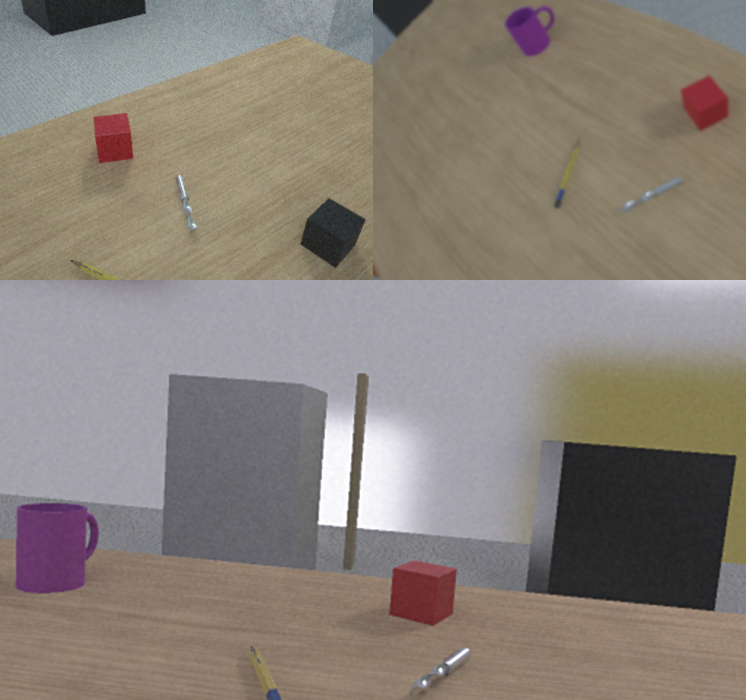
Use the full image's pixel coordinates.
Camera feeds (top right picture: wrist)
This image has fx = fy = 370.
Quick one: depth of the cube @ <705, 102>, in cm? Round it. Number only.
52
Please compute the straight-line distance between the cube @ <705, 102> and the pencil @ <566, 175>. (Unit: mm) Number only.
250
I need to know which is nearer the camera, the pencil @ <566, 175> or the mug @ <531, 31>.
pencil
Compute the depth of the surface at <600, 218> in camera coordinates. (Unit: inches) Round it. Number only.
22
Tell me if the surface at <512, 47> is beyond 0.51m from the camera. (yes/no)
yes
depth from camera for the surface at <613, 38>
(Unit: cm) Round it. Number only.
74
